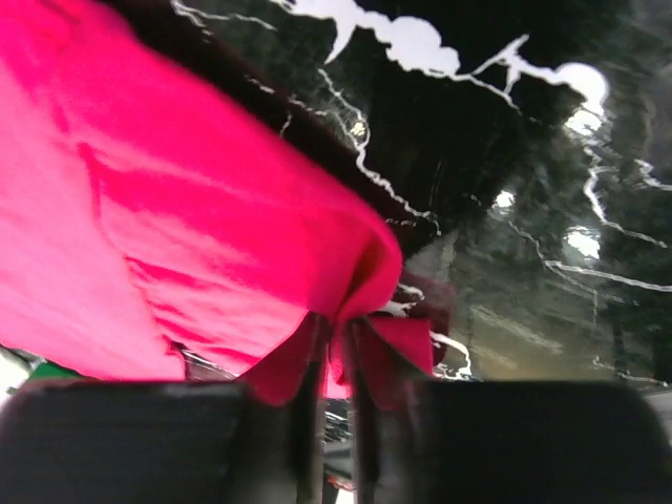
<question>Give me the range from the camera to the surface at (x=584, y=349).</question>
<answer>12.5 centimeters</answer>
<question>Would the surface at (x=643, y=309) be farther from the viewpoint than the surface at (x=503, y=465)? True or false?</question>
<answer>true</answer>
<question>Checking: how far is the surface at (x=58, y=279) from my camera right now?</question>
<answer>22.4 centimeters</answer>
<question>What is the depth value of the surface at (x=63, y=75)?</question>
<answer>8.4 centimeters</answer>
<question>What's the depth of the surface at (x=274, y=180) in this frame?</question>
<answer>9.6 centimeters</answer>
